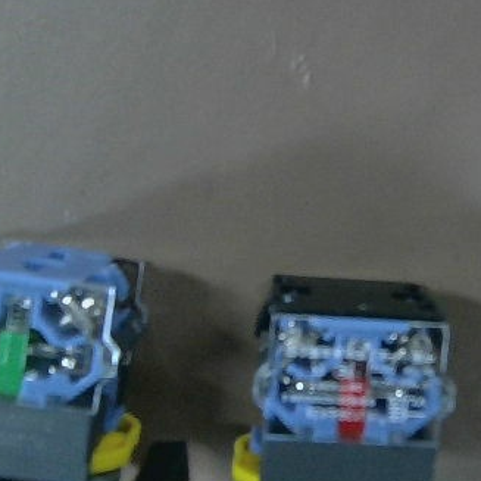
Operator: What left-right shift would put the TCP in line with the outer yellow button near <115, 446>?
Robot: That's 5.4 centimetres to the left.
Operator: What is the current distance between the fingertips and the inner yellow button near <247, 468>?
Robot: About 4.3 centimetres.
Operator: In this camera frame, is the outer yellow button near <115, 446> above or below where the gripper is pointing, i.e. should it move up or down?
Robot: That's a move up.
